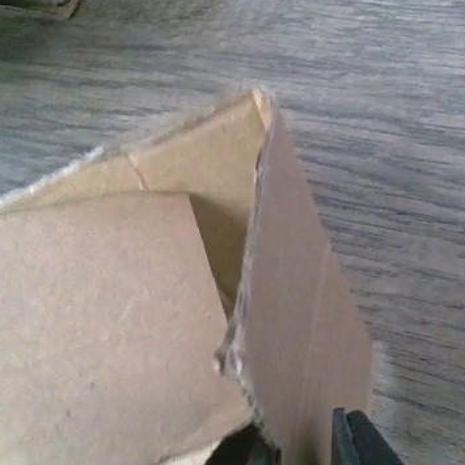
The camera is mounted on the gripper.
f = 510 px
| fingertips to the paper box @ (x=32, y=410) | 5.0 centimeters. |
